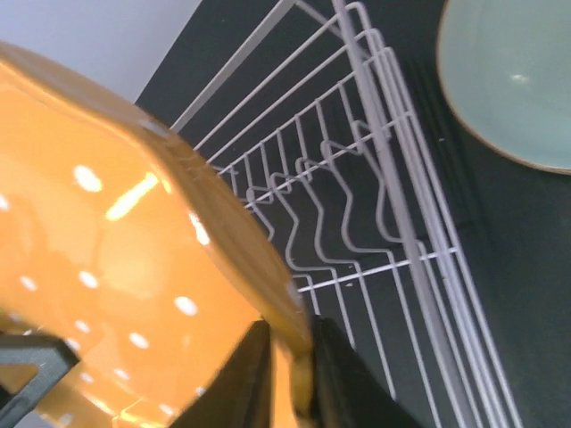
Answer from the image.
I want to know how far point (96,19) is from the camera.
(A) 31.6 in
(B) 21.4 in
(B)
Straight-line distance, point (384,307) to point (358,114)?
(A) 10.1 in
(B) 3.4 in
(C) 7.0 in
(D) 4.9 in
(C)
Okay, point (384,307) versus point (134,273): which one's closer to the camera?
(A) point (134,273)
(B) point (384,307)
(A)
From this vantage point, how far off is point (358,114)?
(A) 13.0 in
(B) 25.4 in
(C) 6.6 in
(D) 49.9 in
(A)
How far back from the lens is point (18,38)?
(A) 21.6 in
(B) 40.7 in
(A)
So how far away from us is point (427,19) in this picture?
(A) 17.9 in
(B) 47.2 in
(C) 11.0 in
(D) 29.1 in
(C)
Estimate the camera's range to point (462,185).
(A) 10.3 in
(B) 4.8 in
(A)
